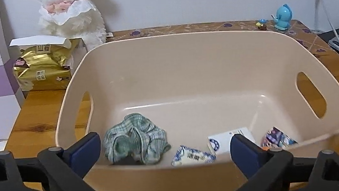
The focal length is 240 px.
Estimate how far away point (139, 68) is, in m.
0.353
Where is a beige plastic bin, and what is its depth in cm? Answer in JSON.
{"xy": [197, 44], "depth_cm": 34.1}
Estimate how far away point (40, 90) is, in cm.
44.2
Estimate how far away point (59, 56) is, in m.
0.422
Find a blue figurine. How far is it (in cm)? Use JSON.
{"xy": [282, 17], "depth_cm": 58.8}
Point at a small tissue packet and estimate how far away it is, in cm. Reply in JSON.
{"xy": [193, 155], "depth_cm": 28.2}
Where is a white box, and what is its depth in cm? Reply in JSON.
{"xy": [221, 139], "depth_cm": 30.8}
